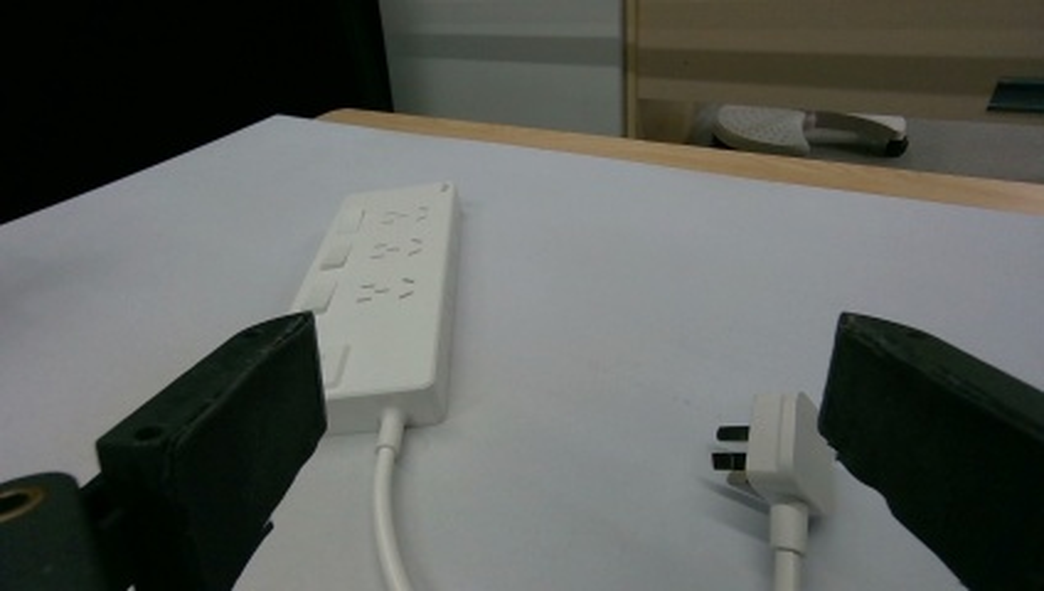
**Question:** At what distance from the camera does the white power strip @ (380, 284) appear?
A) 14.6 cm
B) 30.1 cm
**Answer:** B)

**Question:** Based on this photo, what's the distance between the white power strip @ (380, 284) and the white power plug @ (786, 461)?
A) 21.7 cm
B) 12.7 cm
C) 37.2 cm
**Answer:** A)

